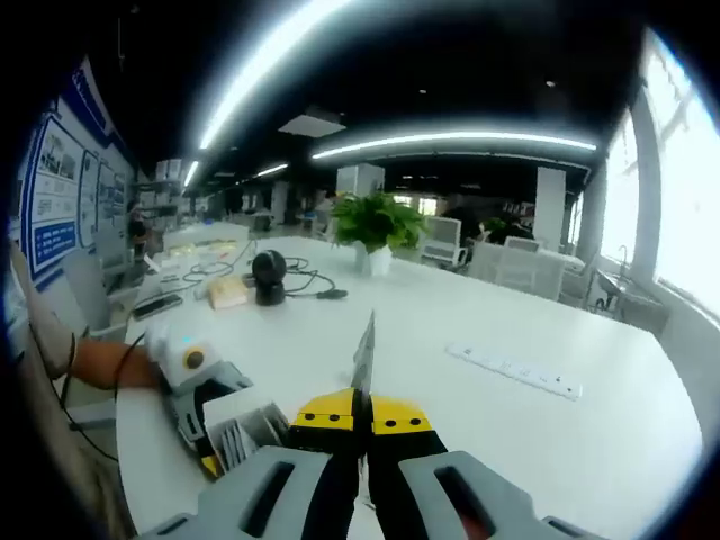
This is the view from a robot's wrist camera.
1. How far into the scene is the potted plant located at (375, 230), counting from the camera? Measure in feet.
2.7
2. Distance of the potted plant located at (375, 230) relative to the white table located at (540, 429)? Measure in feet.
2.4
3. Is the spot at pixel (258, 129) nearer to the point the photo was taken from than the white table located at (540, 429)? (Y/N)
N
4. Does the white power strip located at (514, 371) fall at a range of less than 0.5 ft from the camera? (Y/N)
N
5. Which of the spot at pixel (482, 410) and the spot at pixel (280, 164) is the camera farther from?
spot at pixel (280, 164)
6. Is the spot at pixel (492, 199) further away from the camera than the spot at pixel (171, 266)? (Y/N)
Y
7. What's the z-distance of the spot at pixel (365, 161) from the camera? Measure in feet.
16.5
